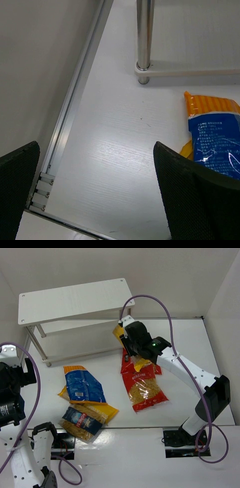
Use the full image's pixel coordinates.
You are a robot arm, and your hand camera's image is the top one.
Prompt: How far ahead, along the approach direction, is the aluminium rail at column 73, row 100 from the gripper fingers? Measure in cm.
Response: about 27.6 centimetres

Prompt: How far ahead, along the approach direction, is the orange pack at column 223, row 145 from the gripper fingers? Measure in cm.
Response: about 10.8 centimetres

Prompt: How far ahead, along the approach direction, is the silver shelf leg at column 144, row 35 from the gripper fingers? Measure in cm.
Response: about 22.9 centimetres

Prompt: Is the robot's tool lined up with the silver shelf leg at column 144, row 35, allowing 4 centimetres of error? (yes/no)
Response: no

